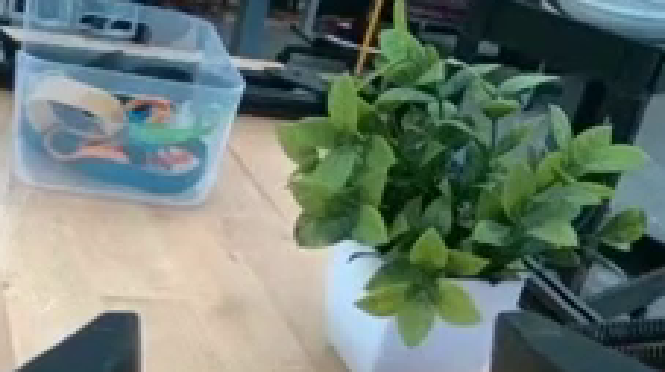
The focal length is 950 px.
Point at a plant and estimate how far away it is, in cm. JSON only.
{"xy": [446, 177], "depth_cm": 39.2}
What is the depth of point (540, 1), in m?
1.946
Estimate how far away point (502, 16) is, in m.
1.959
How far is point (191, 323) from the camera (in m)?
0.459
